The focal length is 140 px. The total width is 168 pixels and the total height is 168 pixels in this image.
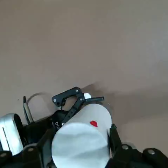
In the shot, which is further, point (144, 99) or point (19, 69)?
point (19, 69)

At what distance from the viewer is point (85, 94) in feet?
0.870

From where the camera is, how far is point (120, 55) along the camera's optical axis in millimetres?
298

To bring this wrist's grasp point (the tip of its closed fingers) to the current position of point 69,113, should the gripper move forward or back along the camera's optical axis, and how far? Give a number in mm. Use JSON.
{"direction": "forward", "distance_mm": 102}

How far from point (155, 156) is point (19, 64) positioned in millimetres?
357

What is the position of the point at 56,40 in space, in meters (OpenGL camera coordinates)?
(-0.067, 0.105, -0.333)

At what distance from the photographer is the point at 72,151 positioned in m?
0.126

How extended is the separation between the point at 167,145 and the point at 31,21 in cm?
43.1

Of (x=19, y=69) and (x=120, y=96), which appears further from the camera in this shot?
(x=19, y=69)

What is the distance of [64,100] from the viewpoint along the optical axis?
27.4cm

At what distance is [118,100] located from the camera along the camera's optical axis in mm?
299

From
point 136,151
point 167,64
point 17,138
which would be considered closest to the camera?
point 136,151

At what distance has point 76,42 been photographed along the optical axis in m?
0.322

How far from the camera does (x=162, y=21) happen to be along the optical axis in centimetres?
27.8

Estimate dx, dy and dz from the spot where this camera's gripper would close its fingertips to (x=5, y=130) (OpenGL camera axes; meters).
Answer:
(-0.112, -0.012, -0.044)

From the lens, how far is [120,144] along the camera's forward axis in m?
0.108

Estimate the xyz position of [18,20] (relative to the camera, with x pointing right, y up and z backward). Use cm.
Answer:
(-17.1, 16.6, -35.7)

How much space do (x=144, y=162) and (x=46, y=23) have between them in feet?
1.139

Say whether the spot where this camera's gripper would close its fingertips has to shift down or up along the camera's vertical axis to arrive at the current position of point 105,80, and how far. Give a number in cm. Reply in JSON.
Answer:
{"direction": "up", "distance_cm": 6.4}

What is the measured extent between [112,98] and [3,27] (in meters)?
0.337

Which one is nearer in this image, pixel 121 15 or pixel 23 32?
pixel 121 15

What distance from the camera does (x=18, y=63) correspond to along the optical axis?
1.174ft

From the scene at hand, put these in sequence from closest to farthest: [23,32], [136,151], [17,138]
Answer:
[136,151] → [17,138] → [23,32]

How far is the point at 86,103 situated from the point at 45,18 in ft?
0.770

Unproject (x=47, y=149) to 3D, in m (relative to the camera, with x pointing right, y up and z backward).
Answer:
(-0.032, -0.059, -0.121)

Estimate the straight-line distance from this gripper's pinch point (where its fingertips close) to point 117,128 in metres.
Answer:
0.170

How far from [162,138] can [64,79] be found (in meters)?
0.252
